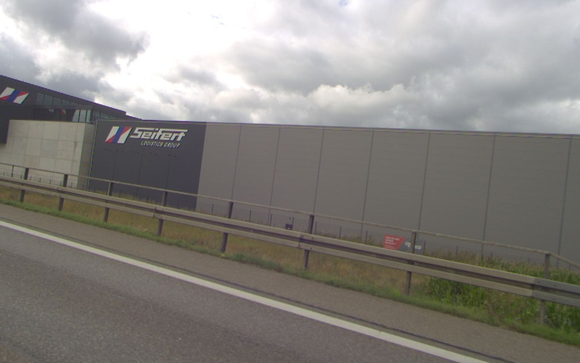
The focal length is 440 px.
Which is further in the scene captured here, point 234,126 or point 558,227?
point 234,126

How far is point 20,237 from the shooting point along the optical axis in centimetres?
750

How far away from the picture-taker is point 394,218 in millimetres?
59181

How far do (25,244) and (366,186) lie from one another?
56.3m

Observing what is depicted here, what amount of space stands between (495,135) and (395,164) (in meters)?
12.0

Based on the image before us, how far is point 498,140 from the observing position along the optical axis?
54.3 m

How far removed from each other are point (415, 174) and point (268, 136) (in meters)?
23.3

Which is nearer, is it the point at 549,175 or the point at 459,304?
the point at 459,304

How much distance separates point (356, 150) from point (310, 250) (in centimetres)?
5470

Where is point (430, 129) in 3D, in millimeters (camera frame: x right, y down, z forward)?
(17881, -6420, 58048)

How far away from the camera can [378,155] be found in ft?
200

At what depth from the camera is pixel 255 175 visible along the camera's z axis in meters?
69.9

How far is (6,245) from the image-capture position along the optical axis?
6.73 m

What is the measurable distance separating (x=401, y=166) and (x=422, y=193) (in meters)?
4.30

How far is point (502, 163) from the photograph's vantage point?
177 feet

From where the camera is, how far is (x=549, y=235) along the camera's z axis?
5117cm

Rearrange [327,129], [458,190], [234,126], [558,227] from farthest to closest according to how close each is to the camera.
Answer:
[234,126]
[327,129]
[458,190]
[558,227]

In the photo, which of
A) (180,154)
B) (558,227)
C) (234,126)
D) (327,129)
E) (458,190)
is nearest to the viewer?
(558,227)

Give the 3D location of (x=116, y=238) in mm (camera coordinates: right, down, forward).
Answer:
(-3747, 1174, 9250)

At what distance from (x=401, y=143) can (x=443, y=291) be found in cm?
3933

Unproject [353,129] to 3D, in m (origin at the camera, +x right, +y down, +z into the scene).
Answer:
(8.76, -7.04, 62.93)

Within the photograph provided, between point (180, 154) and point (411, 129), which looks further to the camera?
point (180, 154)

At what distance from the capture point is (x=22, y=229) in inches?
328
